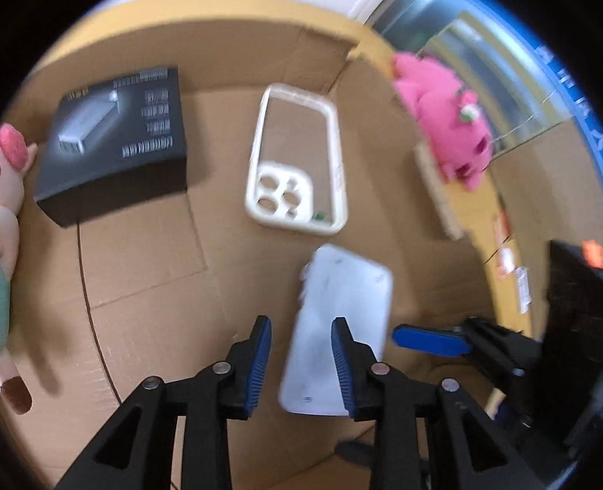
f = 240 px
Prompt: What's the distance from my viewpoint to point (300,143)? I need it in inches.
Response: approx. 7.7 inches

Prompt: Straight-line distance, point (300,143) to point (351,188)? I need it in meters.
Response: approx. 0.060 meters

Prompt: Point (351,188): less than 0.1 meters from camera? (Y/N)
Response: N

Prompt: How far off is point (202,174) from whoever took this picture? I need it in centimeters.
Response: approx. 15.3 centimeters

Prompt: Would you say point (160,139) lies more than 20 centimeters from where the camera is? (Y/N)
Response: N

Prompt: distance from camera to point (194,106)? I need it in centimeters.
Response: approx. 16.5 centimeters

